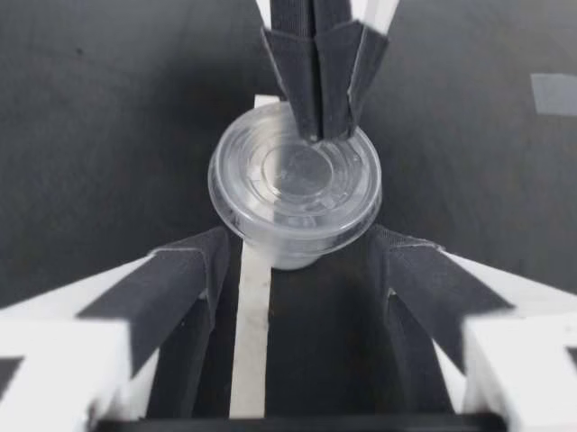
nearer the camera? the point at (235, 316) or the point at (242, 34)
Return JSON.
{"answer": "point at (235, 316)"}
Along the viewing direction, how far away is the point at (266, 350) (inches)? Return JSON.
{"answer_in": 6.3}
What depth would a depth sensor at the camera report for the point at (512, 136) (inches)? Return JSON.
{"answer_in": 7.8}
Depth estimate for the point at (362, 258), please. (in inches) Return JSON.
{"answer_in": 6.9}
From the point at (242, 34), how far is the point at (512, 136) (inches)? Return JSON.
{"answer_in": 4.0}
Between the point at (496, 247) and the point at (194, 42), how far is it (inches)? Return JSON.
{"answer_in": 4.9}
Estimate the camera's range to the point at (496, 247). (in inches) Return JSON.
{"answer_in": 7.1}
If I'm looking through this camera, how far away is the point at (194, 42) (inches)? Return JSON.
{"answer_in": 8.0}
